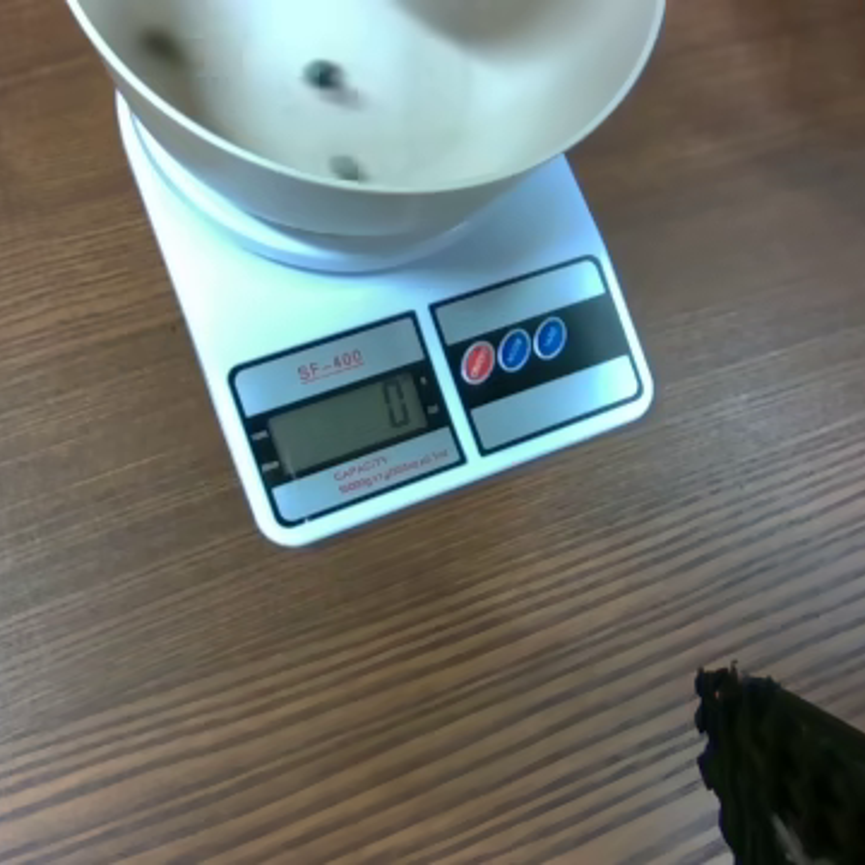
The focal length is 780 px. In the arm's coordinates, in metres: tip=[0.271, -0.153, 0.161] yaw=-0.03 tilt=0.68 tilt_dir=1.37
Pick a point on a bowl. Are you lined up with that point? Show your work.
Bowl: pixel (503, 121)
Going straight down, the gripper lands at: (287, 644)
Offset right in the picture ≈ 0.066 m
Offset up in the picture ≈ 0.173 m
Picture right, in the arm's axes = (cos(yaw), sin(yaw)) = (cos(-0.03), sin(-0.03)) = (1.000, -0.030)
Picture up, in the arm's axes = (-sin(yaw), cos(yaw)) = (0.030, 1.000)
Move = offset right × picture right + offset up × picture up = 0.066 × (1.000, -0.030) + 0.173 × (0.030, 1.000) = (0.071, 0.171) m
Target = tip + move = (0.271, -0.153) + (0.071, 0.171) = (0.342, 0.018) m
Length of the move = √(0.071² + 0.171²) = 0.185 m
Lined up (within 0.02 m)? 0.185 ≥ 0.02, so no
